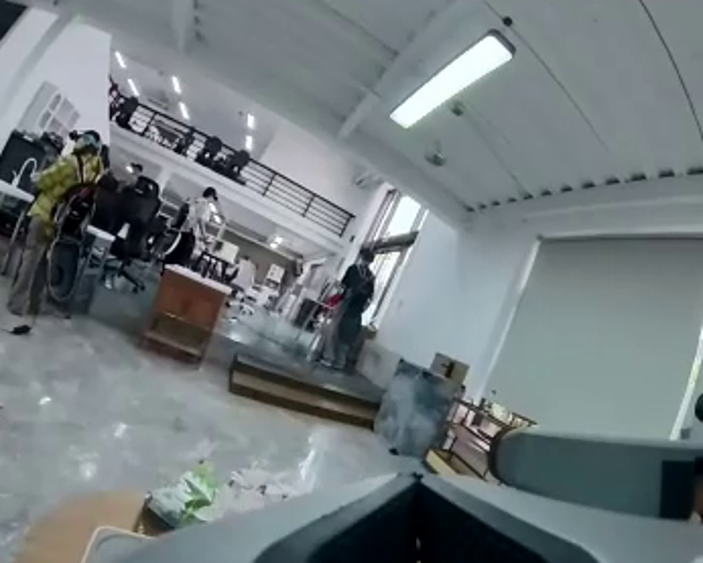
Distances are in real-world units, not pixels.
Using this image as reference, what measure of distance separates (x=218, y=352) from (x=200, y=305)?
63.1 centimetres

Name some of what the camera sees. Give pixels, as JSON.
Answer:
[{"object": "table", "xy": [53, 547]}]

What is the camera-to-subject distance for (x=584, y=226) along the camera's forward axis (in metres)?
2.348

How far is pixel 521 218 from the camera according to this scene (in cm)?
303.3

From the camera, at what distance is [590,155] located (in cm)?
196.9

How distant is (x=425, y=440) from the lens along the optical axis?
8.170ft

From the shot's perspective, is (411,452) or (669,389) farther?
(411,452)

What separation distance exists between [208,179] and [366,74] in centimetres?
675.1

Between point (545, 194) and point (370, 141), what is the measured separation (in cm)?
198.9

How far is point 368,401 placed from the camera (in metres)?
3.171

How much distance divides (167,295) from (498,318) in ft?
10.265

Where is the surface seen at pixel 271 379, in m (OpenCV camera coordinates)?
(-0.813, 0.941, 2.946)

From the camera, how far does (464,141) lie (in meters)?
2.722

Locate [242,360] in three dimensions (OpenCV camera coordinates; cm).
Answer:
(-108.2, 75.1, 294.1)

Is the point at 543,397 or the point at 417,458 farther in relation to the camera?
the point at 417,458

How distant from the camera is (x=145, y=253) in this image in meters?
3.159

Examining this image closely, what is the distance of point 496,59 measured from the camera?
140.4 centimetres

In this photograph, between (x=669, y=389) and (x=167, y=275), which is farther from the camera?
(x=167, y=275)
